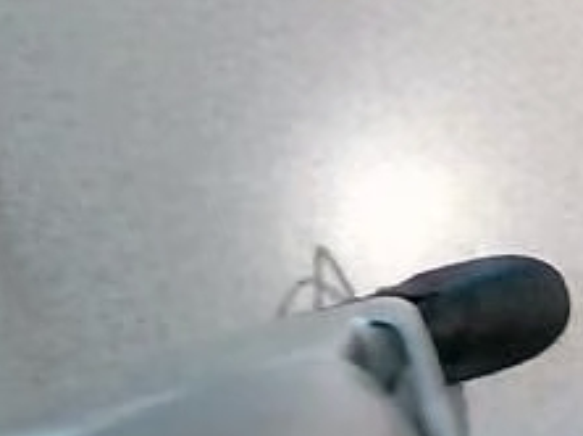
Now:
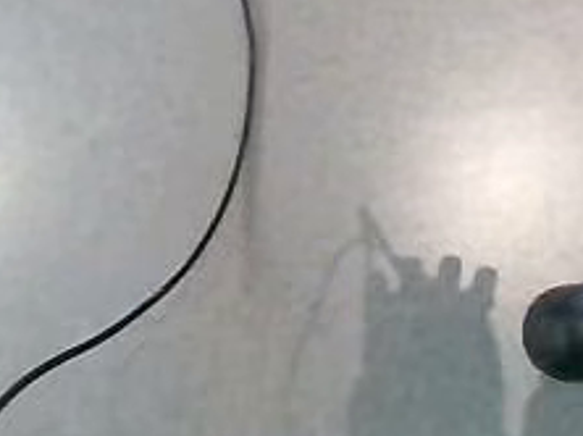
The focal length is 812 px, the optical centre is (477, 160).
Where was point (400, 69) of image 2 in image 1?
[133, 105]
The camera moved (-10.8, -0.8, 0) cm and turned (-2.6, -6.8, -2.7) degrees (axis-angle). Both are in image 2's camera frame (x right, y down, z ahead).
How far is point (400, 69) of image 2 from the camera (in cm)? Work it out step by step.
Match in image 1: (133, 105)
Lens distortion: small
With the camera's turn undone = (133, 105) rotated by (2.6, 6.8, 2.7) degrees = (244, 57)
Shift in x = 244 - 400 = -156 px
Pixels from centre = 244 - 477 = -233 px
Depth = (focal length * move right - pixels from centre * move ahead) / shift = (812 * (-10.8) - (-233) * 0) / (-156) = (-8769.6 - 0) / (-156) = -8769.6 / (-156) = 56.2 cm
